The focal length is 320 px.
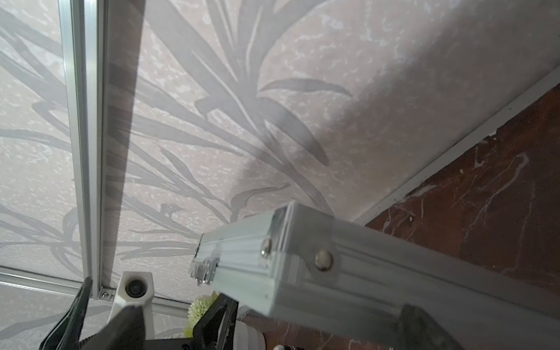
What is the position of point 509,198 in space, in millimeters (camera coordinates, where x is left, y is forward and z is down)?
(-198, 286, 17)

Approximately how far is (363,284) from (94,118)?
1.065ft

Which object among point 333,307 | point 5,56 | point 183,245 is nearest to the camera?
point 333,307

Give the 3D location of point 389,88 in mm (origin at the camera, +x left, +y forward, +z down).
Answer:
(-113, 325, -85)

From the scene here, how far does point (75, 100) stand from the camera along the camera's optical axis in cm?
29.8

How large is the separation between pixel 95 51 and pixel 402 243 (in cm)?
27.2

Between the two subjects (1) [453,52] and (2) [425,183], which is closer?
(1) [453,52]

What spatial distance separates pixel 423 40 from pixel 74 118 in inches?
13.95

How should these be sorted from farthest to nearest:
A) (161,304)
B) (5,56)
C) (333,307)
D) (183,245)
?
1. (161,304)
2. (183,245)
3. (5,56)
4. (333,307)

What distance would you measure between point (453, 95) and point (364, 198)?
0.642 ft

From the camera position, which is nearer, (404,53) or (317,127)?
(404,53)

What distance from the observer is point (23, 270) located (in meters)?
0.821

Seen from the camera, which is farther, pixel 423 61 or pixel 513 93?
pixel 513 93

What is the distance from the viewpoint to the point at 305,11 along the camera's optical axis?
26.5 cm

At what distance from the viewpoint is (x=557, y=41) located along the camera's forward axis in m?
0.276

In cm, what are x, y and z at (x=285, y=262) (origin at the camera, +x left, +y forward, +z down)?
(-0.1, 9.5, 2.3)

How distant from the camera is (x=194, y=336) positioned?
0.299 m

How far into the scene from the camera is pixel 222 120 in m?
0.374

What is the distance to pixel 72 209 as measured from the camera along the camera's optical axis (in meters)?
0.566

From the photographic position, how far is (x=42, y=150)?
43.6cm

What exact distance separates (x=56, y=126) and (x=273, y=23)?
1.035ft

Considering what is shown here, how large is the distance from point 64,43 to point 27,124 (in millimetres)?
212

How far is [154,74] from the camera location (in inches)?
12.80
